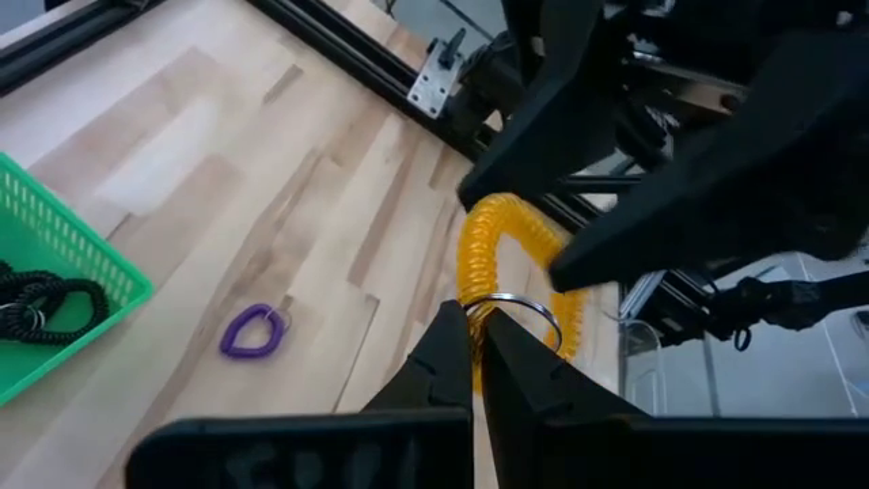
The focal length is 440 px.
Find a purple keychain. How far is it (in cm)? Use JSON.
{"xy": [261, 310], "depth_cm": 38.7}
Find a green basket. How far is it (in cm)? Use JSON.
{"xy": [49, 242], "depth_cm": 32.0}
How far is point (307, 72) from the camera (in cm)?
55.5
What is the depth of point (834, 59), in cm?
8.9
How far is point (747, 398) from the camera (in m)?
2.34
